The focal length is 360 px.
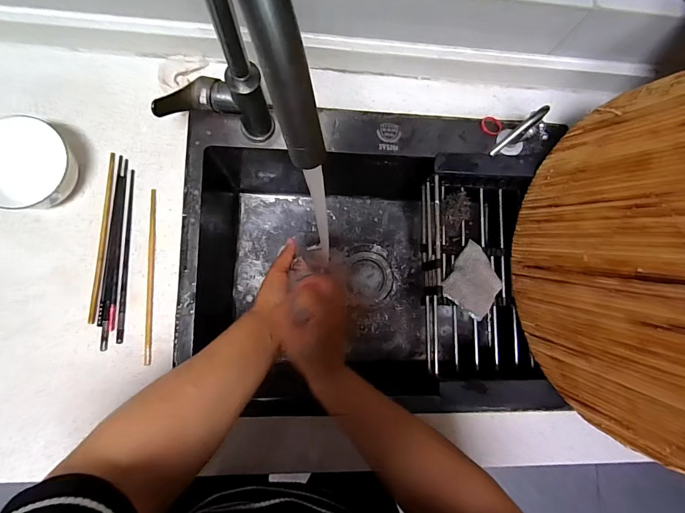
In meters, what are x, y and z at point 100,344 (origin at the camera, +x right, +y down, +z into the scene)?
(-0.317, 0.115, 0.475)

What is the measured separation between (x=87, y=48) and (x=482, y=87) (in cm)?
61.1

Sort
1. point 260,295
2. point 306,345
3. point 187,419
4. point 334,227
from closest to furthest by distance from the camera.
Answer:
point 187,419 < point 306,345 < point 260,295 < point 334,227

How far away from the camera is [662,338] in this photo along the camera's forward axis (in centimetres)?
39.9

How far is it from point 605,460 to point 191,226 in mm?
680

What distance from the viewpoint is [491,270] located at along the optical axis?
2.049ft

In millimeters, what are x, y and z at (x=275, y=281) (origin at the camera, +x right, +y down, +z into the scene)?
(-84, 31, 452)

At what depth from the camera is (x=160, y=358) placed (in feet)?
1.581

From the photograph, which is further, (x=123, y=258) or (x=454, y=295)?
(x=454, y=295)

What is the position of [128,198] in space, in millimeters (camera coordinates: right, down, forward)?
(-297, -81, 504)

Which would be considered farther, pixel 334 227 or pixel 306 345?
pixel 334 227

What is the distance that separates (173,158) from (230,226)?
0.687ft

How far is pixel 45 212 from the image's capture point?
0.489m

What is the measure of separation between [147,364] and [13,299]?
0.635 ft

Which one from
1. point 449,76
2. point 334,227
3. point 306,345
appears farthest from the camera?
point 334,227

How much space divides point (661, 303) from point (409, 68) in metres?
0.458

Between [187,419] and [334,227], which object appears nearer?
[187,419]

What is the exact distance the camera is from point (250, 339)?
0.388 m

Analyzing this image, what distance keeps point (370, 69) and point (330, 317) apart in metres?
0.399

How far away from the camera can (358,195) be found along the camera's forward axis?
74.9 cm

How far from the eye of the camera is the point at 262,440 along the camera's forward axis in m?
0.497

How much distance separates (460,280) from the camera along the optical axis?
61.2 cm

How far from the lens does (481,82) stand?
59.3 centimetres
